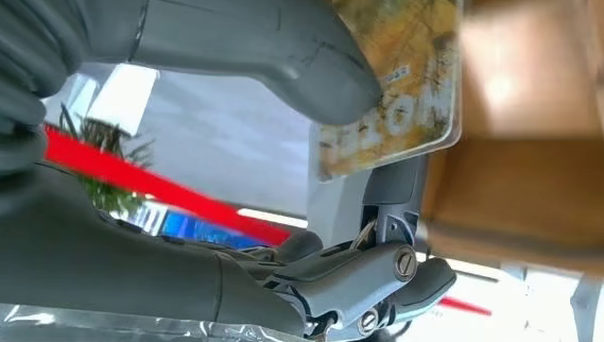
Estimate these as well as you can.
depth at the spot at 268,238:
1.147 m.
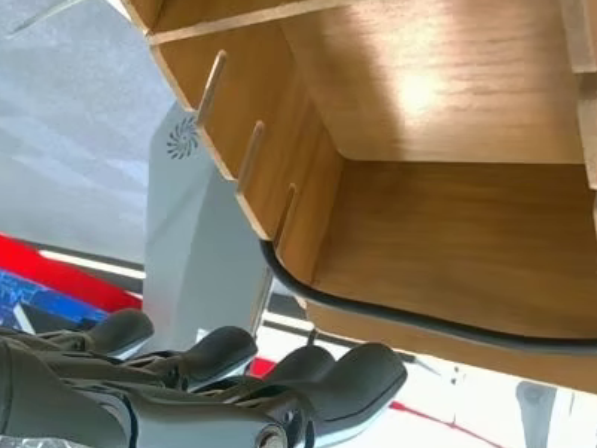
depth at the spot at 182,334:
1.057 m.
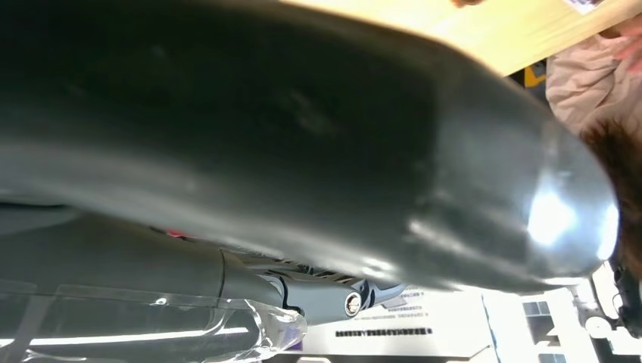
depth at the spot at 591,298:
1.385 m.
